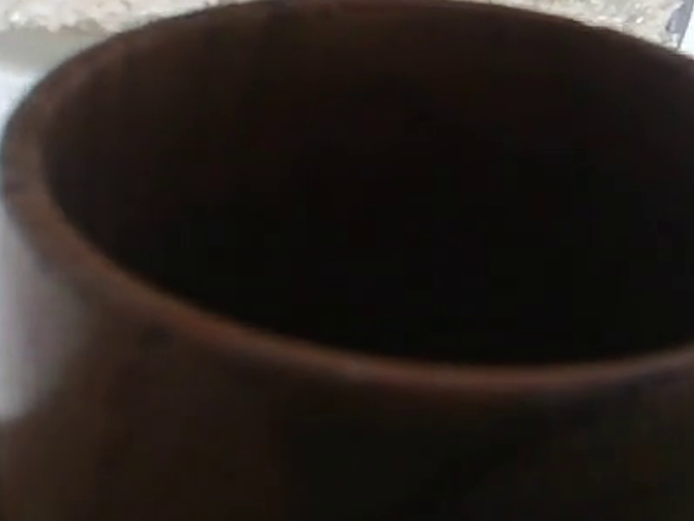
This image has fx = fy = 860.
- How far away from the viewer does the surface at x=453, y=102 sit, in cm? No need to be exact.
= 11
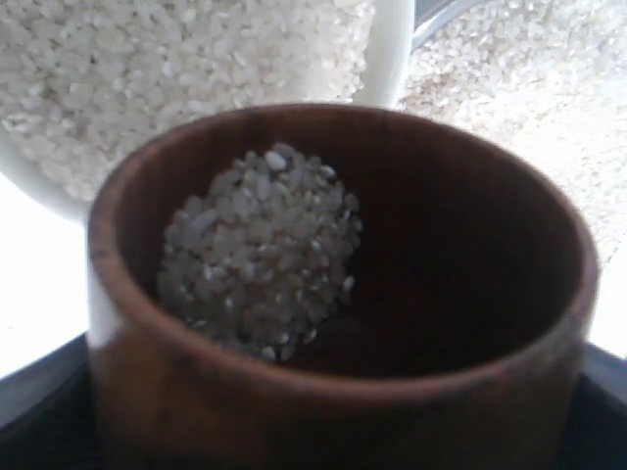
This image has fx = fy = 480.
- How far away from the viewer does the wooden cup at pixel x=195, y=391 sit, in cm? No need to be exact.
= 6
